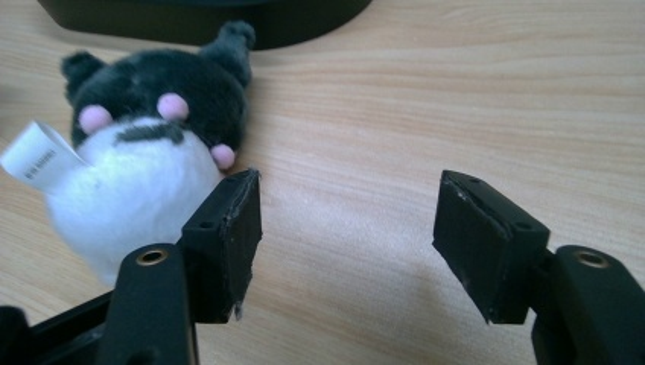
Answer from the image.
Find the plush and give the pixel. [140, 145]
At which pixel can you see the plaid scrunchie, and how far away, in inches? not in the image
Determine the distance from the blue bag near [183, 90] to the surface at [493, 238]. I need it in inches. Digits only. no blue bag in this image
How far off is the white tag from whoever took this picture? I need it in inches. Digits only. 3.7
